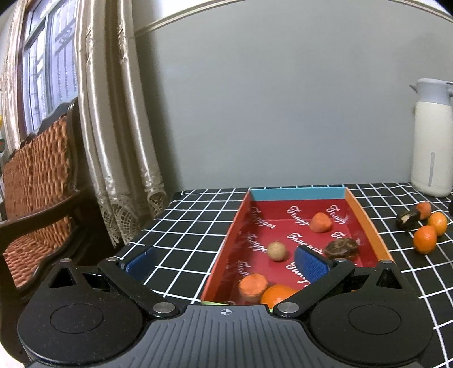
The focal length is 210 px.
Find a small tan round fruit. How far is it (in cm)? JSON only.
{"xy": [276, 249], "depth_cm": 24.4}
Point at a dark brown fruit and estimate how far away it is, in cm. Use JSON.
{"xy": [340, 248], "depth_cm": 21.5}
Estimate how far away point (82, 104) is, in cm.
45.0
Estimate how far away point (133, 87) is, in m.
0.49
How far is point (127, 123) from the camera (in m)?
0.55
